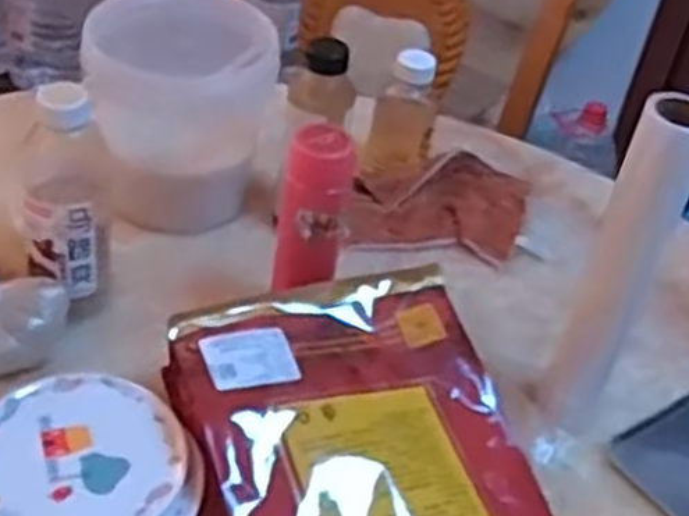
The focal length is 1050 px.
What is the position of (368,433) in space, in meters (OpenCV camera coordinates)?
(0.017, 0.130, 0.783)

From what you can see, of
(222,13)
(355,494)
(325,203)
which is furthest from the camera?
(222,13)

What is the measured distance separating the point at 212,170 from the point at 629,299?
40.7cm

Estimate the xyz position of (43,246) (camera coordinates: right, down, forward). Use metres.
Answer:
(-0.247, -0.009, 0.850)

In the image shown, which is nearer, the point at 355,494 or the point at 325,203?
the point at 355,494

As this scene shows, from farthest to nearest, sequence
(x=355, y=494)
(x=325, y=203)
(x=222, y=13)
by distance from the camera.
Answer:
(x=222, y=13) > (x=325, y=203) > (x=355, y=494)

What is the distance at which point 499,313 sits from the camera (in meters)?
0.976

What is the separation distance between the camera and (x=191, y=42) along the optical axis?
968 millimetres

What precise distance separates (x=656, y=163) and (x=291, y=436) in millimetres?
320

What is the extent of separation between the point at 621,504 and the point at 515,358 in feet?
0.516

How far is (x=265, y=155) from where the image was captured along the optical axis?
102.6cm

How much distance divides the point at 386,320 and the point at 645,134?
0.848 feet

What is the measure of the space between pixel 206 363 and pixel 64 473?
0.129 meters

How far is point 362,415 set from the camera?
31.21 inches

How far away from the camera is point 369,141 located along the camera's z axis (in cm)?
107.2

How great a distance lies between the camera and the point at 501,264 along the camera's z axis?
3.412 ft

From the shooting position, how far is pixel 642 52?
203.6 cm

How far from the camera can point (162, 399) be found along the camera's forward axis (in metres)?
0.813

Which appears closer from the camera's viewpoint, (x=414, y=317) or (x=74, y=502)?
(x=74, y=502)

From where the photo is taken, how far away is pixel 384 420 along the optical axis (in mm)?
796

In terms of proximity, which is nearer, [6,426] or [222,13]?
[6,426]

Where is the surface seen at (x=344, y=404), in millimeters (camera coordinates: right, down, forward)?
(0, 111, 797)

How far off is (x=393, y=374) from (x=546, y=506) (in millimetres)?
152
